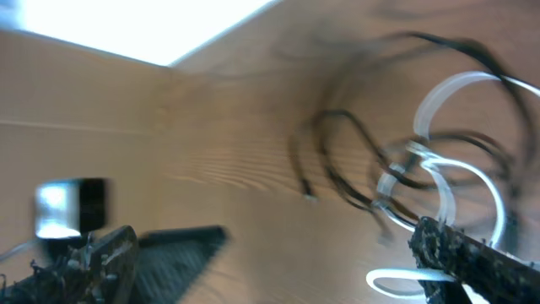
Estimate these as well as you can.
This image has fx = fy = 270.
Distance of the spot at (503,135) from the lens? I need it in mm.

roughly 255 millimeters

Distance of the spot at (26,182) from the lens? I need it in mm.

roughly 652 millimeters

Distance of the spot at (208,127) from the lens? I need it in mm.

roughly 651 millimeters

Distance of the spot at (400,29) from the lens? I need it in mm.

roughly 332 millimeters

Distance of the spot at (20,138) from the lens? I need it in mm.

roughly 646 millimeters

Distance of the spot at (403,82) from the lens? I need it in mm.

roughly 326 millimeters

